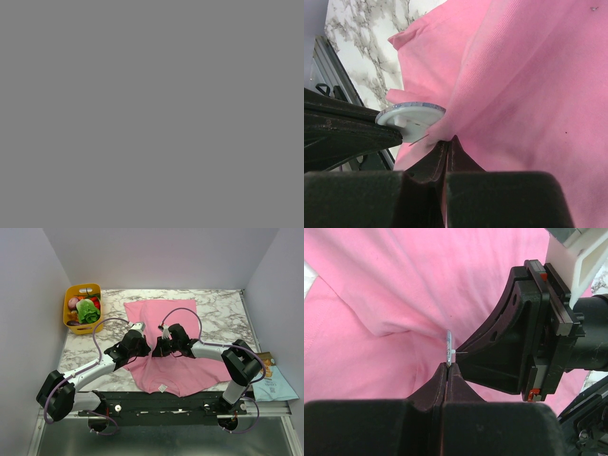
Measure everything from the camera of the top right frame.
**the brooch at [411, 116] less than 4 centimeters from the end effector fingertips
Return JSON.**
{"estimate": false}

